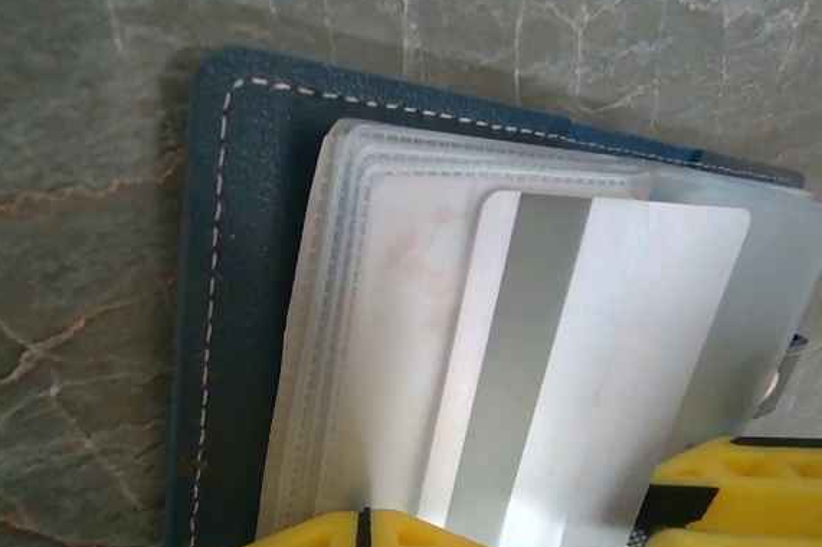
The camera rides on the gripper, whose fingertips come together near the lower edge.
Would the gripper have to move left or right to meet the white credit card @ x=592, y=372? -> Right
As viewed from the wrist camera, by how much is the white credit card @ x=592, y=372 above or below the gripper's line? -> Up: 0.017 m
Along the gripper's pointing direction, how far is the fingertip plane from the white credit card @ x=592, y=372? -> About 0.026 m
